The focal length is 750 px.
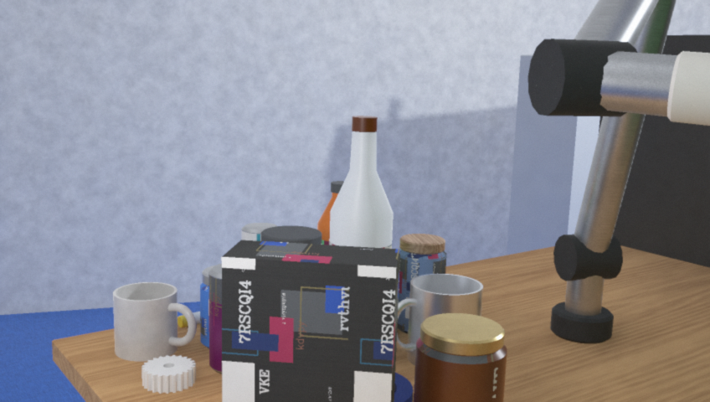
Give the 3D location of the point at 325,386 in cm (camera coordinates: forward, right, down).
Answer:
(65.2, -2.6, 16.2)

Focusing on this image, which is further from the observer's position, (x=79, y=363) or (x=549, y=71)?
(x=79, y=363)

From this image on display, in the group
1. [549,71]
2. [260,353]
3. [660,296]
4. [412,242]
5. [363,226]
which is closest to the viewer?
[549,71]

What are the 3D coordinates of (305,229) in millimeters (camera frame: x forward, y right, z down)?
(972, -65, 36)

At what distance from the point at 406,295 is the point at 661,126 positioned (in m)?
0.753

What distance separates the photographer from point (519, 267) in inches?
54.04

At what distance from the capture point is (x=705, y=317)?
3.695ft

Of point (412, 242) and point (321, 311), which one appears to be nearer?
point (321, 311)

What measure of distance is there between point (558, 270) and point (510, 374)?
0.197 meters

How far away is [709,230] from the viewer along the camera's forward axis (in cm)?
140.5

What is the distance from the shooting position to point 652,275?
134.9 cm

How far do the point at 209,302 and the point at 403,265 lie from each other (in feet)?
0.894

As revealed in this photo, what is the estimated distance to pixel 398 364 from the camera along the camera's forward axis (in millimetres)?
919

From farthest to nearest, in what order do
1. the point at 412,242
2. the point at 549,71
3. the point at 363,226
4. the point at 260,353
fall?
the point at 412,242 > the point at 363,226 > the point at 260,353 > the point at 549,71

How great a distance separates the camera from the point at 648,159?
1.495 meters

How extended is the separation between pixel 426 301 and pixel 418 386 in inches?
7.41

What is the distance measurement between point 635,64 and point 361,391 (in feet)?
1.154

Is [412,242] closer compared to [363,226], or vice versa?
[363,226]

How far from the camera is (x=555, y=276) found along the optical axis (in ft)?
4.331

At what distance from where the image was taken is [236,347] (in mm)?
655

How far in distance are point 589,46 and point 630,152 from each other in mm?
378

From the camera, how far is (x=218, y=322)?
0.861 metres

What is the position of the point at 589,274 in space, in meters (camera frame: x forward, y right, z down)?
(0.998, 0.314, 0.098)
